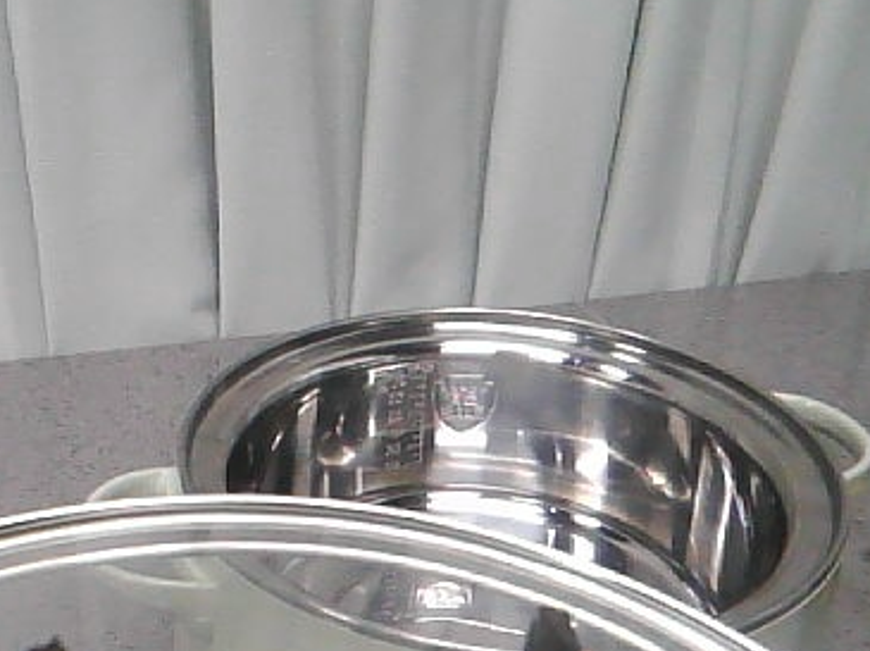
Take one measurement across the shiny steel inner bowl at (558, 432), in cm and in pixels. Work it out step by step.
True size ~ 23.2 cm
Edge pixels: (234, 368), (842, 520)
Size in pixels = sqrt((842 - 234)**2 + (520 - 368)**2) = 627 px
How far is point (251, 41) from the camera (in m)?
0.696
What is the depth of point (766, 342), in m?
0.826
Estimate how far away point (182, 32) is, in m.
0.693
